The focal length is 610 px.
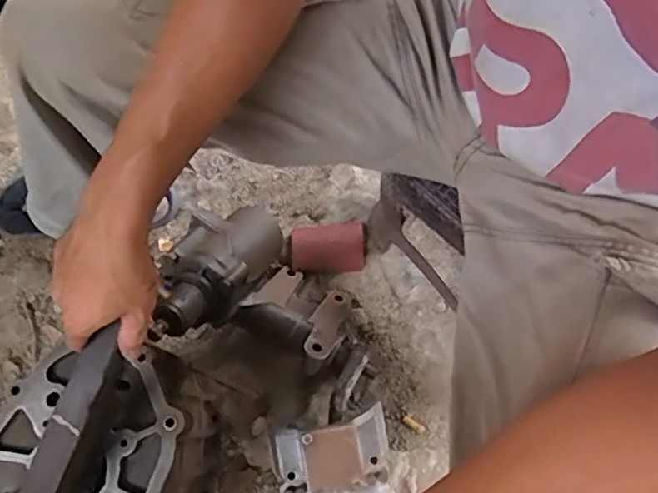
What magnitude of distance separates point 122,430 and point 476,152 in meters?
0.385

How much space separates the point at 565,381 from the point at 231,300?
0.444 metres

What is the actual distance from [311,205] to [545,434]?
0.609 metres

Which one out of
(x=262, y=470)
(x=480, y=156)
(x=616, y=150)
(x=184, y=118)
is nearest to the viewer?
(x=616, y=150)

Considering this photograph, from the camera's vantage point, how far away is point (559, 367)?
0.363 meters

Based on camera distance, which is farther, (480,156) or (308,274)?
(308,274)

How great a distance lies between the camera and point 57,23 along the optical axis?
429mm

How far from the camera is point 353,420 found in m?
0.658

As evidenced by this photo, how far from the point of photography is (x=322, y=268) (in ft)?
2.732

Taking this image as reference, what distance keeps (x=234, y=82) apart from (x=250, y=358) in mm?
473

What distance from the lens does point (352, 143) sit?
0.528 metres

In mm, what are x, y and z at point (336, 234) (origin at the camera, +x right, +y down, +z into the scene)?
(10, -17, 848)

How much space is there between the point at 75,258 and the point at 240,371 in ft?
1.349

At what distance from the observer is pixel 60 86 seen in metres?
0.450

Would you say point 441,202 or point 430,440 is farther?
point 430,440

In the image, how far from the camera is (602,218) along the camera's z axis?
410mm

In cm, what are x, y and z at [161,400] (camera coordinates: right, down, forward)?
(-15.4, 14.1, 55.4)

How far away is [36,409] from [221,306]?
8.89 inches

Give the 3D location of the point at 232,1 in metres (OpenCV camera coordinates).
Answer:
(-0.061, -0.155, 0.382)

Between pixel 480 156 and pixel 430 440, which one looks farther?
pixel 430 440

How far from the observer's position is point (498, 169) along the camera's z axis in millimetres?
450

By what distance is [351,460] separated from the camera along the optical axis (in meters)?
0.648

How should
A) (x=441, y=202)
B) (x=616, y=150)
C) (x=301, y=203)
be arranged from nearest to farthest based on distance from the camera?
(x=616, y=150) → (x=441, y=202) → (x=301, y=203)
